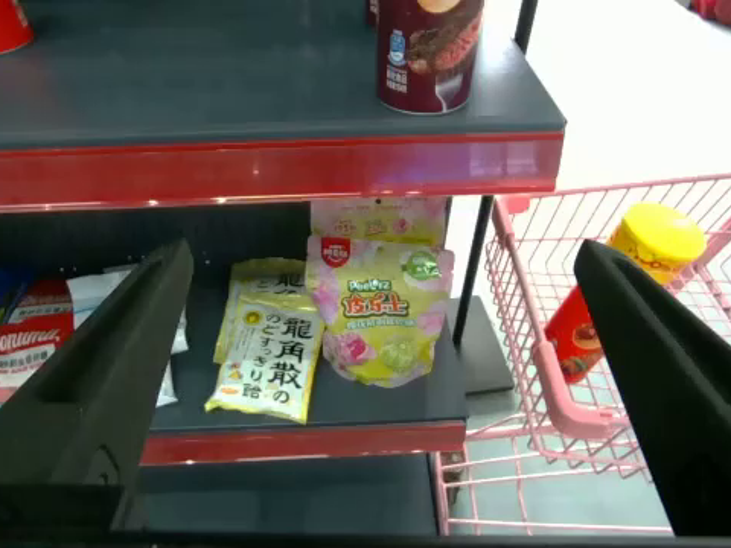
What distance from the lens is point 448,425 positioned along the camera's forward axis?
646mm

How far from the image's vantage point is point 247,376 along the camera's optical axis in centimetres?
65.1

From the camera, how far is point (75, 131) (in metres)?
0.32

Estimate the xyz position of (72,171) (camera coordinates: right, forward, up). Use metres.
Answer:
(-0.194, 0.318, 0.068)

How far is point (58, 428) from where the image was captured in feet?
0.23

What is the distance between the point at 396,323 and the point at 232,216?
1.041ft

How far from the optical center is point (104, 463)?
0.250 ft

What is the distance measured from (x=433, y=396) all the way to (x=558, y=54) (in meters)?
2.48

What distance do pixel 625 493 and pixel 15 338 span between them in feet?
4.03

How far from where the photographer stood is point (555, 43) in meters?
2.65

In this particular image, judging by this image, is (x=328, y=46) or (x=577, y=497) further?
(x=577, y=497)

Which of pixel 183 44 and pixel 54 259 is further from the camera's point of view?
pixel 54 259

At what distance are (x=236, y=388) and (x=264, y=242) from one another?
251 mm

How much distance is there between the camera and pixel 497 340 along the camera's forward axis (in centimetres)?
130.4

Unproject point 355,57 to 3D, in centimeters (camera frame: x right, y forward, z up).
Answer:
(-0.9, 40.8, 17.8)

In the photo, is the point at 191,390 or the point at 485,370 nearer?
the point at 191,390

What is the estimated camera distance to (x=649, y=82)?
8.058ft
